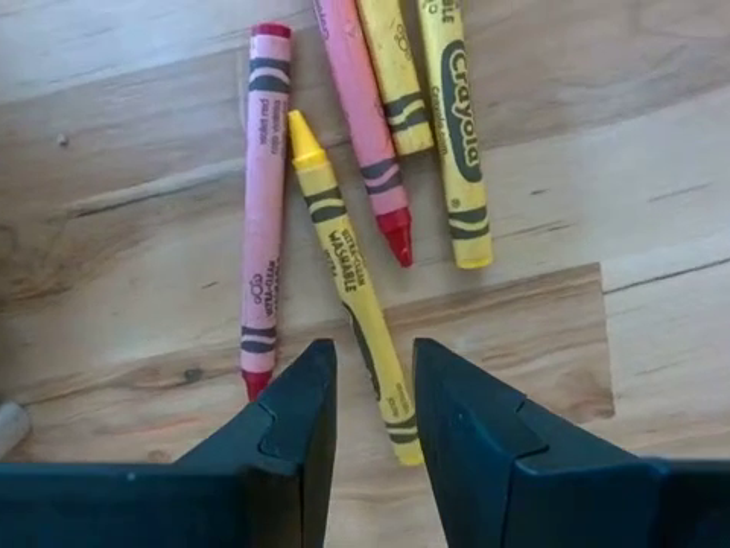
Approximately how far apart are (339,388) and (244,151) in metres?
0.065

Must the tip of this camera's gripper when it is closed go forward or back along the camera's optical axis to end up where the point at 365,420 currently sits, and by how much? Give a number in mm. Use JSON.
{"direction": "forward", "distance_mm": 24}

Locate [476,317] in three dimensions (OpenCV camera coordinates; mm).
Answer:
(28, 11, 126)

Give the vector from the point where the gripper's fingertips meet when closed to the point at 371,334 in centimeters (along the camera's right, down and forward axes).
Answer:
(-0.1, -0.5, 1.0)

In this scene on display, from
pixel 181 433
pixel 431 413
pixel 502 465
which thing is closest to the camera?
pixel 502 465

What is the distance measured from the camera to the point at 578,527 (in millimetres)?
49

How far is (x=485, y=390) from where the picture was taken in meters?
0.080

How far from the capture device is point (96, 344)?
127 mm

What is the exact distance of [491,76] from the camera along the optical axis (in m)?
0.110

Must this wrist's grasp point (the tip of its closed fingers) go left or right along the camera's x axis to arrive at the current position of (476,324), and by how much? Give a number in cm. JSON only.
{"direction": "right", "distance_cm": 2.5}

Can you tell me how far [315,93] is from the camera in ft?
0.359

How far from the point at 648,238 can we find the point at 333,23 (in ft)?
0.288

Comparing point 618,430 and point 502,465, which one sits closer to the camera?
point 502,465

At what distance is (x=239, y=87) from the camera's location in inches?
4.31

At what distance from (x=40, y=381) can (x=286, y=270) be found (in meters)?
0.077

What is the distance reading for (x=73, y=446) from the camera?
13.6 centimetres

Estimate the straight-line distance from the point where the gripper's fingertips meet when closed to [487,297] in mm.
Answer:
34

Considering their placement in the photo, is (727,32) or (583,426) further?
(583,426)

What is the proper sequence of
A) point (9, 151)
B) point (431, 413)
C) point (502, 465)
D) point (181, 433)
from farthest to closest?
point (181, 433), point (9, 151), point (431, 413), point (502, 465)

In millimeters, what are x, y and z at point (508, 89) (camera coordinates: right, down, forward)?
(32, -41, 111)

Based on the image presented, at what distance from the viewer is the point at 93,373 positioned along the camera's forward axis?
5.10 inches

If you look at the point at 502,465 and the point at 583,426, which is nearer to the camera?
the point at 502,465

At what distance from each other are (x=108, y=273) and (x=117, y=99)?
0.043m

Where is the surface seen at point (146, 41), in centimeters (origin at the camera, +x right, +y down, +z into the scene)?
(-4.9, -5.2, 10.7)

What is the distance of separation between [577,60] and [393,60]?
0.041 metres

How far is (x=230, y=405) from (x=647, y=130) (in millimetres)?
122

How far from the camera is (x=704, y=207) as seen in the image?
11.9 cm
